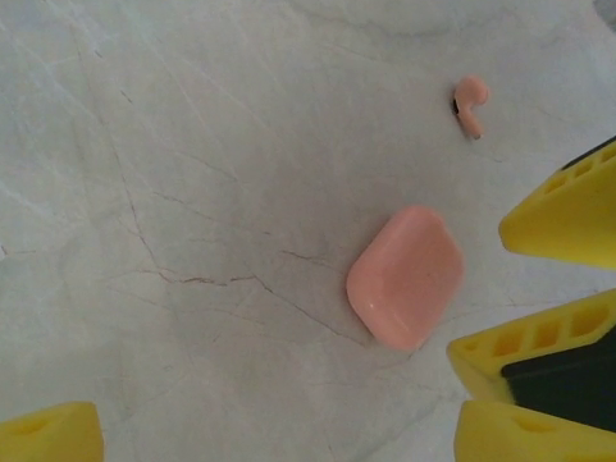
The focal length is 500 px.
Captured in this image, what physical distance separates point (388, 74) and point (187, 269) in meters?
0.139

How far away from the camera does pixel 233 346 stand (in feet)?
0.570

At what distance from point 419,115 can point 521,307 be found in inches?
4.82

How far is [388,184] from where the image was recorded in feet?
0.762

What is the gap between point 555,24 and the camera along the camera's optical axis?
1.164 feet

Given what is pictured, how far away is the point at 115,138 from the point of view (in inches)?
6.22

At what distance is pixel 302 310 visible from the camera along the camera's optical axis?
0.194 m

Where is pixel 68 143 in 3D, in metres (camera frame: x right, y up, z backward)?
(-0.073, 0.027, -0.149)

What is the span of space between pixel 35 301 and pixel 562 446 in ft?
0.431

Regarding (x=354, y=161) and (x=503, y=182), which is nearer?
(x=354, y=161)

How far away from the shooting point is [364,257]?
0.204 m

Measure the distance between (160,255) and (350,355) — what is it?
0.293ft

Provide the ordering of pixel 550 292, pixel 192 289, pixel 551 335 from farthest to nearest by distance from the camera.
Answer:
pixel 550 292, pixel 192 289, pixel 551 335

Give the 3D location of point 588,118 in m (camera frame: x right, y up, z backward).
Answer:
(0.197, 0.079, -0.366)

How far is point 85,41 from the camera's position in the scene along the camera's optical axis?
6.14 inches

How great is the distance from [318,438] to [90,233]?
11.3cm

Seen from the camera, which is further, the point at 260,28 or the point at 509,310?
the point at 509,310

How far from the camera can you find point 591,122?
0.369 m

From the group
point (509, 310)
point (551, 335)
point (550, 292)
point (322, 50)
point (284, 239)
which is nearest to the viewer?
point (551, 335)

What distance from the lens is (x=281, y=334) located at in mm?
187

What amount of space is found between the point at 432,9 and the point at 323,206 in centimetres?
13.8

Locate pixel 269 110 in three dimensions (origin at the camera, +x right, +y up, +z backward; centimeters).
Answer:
(-1.5, 4.7, -19.7)
